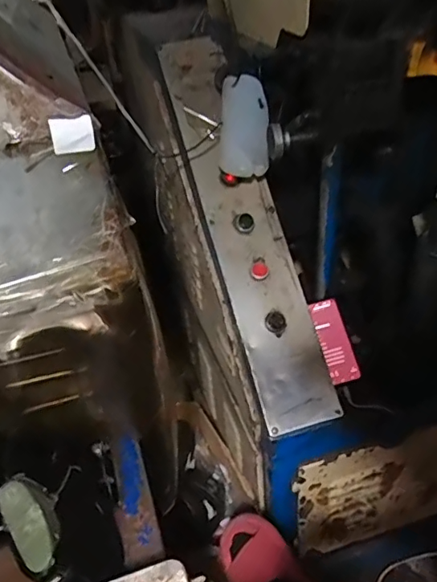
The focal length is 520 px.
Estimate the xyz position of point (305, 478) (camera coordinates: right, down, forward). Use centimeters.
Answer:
(14.7, 31.7, 87.3)

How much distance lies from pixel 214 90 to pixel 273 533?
0.743 meters

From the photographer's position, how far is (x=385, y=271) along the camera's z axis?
3.543 ft

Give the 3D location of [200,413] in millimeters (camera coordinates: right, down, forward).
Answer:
(-41, 277, 1182)

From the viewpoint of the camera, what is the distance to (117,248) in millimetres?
461

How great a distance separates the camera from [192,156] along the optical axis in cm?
91.3

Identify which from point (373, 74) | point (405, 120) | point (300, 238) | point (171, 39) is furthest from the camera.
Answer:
point (300, 238)

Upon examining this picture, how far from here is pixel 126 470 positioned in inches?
28.01

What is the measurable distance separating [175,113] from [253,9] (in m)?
0.215

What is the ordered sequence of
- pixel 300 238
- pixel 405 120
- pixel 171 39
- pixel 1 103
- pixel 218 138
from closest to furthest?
pixel 1 103 → pixel 405 120 → pixel 218 138 → pixel 171 39 → pixel 300 238

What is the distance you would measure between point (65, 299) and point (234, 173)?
1.616 feet

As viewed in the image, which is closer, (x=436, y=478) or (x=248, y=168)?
(x=248, y=168)

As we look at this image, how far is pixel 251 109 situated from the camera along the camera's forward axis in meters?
0.853

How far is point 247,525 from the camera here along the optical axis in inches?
32.37

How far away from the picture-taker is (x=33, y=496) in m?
0.566

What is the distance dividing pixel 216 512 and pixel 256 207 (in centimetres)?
62.2

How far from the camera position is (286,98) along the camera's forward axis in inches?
32.09

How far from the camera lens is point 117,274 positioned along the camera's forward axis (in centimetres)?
47.7

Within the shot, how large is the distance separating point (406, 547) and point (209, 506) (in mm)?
504

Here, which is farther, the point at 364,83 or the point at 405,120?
the point at 405,120

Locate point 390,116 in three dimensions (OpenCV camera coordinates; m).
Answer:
(0.261, -0.264, 0.792)

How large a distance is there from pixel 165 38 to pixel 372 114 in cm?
45.1

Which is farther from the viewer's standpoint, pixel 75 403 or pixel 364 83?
pixel 75 403
